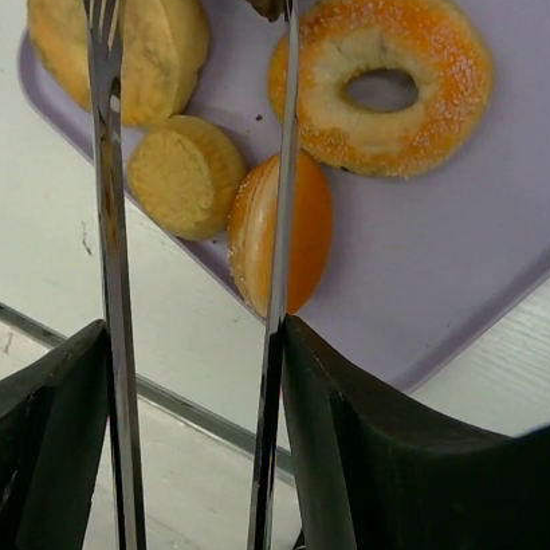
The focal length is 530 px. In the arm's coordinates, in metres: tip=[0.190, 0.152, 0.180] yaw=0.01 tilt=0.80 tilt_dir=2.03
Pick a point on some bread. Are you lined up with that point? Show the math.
Bread: pixel (167, 34)
Going straight down, the gripper lands at: (303, 258)
Offset right in the image ~ -0.064 m
Offset up in the image ~ 0.106 m
Image right, in the arm's axes = (cos(yaw), sin(yaw)) = (cos(0.01), sin(0.01)) = (1.000, 0.010)
Image up, in the arm's axes = (-sin(yaw), cos(yaw)) = (-0.010, 1.000)
Move = offset right * image right + offset up * image up = -0.064 * (1.000, 0.010) + 0.106 * (-0.010, 1.000) = (-0.065, 0.105) m
Goal = tip + move = (0.190, 0.152) + (-0.065, 0.105) = (0.125, 0.257) m
Distance to move = sqrt((-0.065)**2 + 0.105**2) = 0.123 m
Lined up (within 0.02 m)? 0.123 >= 0.02, so no
